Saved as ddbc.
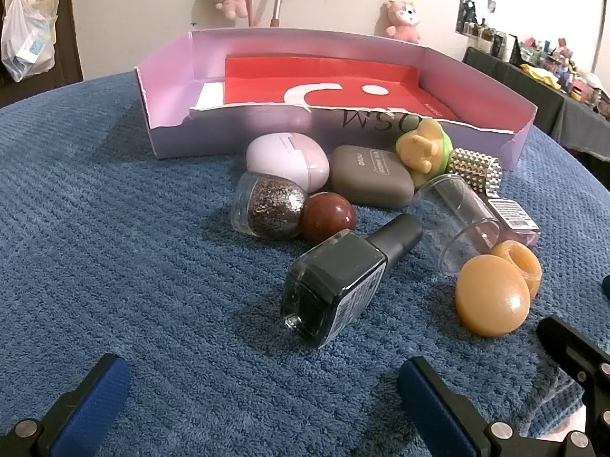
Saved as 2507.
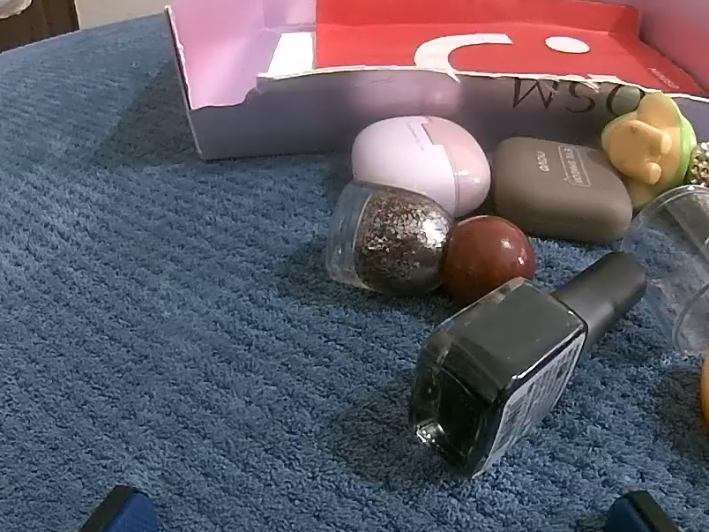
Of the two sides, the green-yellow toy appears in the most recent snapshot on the right.
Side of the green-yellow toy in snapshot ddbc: right.
